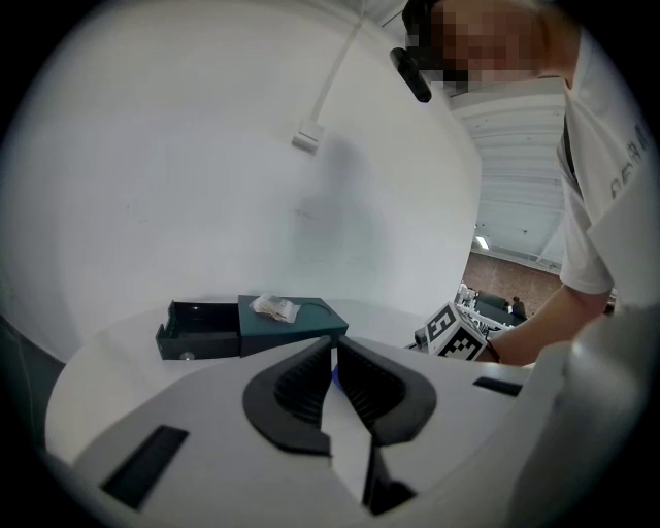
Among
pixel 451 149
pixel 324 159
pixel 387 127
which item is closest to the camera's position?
pixel 324 159

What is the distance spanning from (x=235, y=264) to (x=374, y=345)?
0.494 m

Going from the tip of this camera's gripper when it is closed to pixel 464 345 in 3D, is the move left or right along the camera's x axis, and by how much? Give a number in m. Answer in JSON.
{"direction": "right", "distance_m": 0.171}

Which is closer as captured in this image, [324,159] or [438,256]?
[324,159]

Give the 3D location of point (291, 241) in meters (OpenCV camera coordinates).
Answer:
(-0.135, -0.066, 0.520)

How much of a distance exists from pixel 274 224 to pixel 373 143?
1.771 feet

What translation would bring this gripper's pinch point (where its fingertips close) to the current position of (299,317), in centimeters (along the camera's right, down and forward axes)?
(-7.9, 7.5, 23.0)

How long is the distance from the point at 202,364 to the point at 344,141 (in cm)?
76.5

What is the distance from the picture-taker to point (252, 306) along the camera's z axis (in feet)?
0.997

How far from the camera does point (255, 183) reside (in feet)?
1.375

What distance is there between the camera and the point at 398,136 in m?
0.615

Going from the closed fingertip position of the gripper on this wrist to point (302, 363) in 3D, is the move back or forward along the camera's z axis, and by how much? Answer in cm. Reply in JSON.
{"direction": "back", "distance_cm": 3.9}

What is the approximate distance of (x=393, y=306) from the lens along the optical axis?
89.4 cm

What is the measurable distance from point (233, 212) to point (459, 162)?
63.89 inches

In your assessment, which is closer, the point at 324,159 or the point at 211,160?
the point at 211,160

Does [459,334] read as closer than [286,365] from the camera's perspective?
No

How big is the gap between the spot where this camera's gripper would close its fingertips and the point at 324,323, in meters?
0.251

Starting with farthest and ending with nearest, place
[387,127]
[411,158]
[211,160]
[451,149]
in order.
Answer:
[451,149]
[411,158]
[387,127]
[211,160]

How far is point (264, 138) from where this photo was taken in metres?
0.390

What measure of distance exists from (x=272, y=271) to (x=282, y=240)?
0.364ft

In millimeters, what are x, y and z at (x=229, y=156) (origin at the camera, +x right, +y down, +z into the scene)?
(-300, -312, 361)

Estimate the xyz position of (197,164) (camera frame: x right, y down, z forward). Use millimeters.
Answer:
(-387, -281, 325)

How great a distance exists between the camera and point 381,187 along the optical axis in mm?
638

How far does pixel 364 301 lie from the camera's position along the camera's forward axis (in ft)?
2.482

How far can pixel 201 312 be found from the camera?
0.286 m

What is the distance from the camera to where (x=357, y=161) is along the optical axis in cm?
55.5

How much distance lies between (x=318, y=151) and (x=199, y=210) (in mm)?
430
